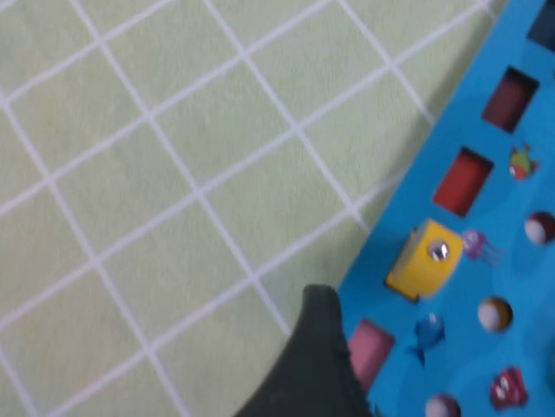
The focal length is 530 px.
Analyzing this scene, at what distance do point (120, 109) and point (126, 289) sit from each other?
0.269ft

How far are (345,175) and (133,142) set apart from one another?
96mm

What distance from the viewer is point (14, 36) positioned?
0.836 ft

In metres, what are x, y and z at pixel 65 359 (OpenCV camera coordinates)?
(-0.088, 0.060, 0.219)

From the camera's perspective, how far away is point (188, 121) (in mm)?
239

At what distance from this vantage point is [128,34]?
25.1cm

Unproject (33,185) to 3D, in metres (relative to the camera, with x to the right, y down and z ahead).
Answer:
(-0.109, -0.013, 0.237)

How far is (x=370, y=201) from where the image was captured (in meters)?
0.22

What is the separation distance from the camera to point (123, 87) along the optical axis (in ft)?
0.80

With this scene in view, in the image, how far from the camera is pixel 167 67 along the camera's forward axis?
24.6 cm

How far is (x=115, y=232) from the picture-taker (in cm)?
22.9

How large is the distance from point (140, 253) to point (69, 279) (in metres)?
0.03

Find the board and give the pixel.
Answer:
(512, 365)

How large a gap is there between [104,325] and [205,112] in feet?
0.34

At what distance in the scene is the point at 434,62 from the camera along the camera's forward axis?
0.761 feet
